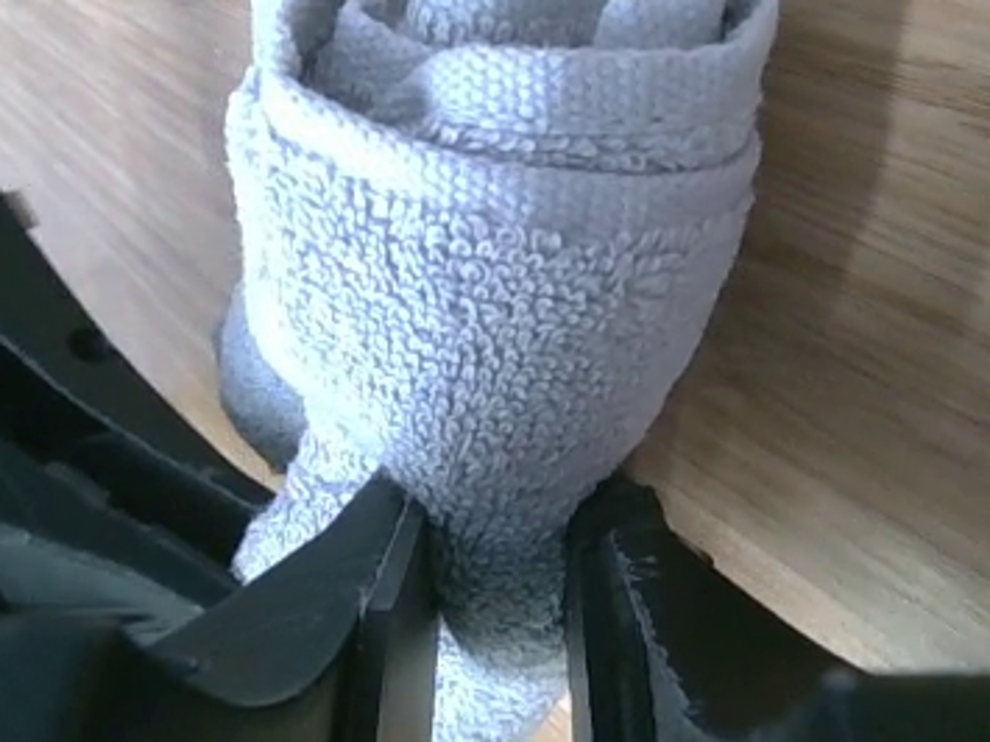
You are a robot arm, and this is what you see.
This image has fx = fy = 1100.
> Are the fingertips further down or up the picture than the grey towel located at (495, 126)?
down
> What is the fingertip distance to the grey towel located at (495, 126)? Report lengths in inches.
2.5
